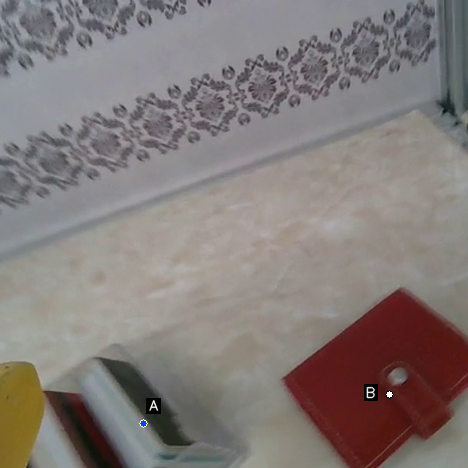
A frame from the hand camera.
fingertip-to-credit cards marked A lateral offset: 6.9 centimetres to the left
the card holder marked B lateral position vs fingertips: 7.0 centimetres to the right
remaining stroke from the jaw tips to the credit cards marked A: 10.9 centimetres
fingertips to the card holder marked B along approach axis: 12.8 centimetres
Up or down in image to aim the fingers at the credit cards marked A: down
